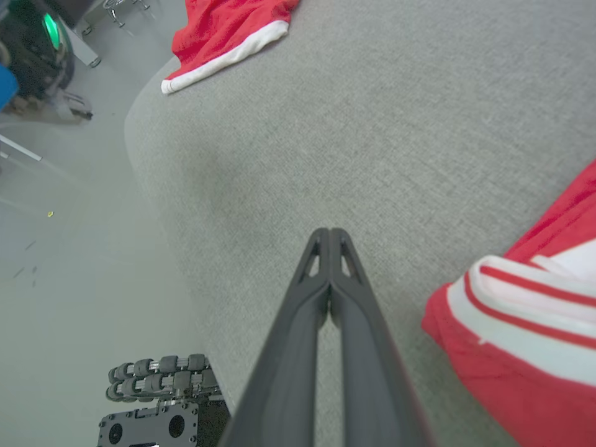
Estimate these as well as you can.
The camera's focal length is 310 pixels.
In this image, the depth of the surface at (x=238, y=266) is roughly 8 inches.
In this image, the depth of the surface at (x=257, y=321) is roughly 7 inches.
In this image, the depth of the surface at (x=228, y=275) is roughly 8 inches.
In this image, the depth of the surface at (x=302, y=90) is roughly 9 inches.
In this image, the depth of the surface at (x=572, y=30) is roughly 6 inches.
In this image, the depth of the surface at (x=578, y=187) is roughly 4 inches.
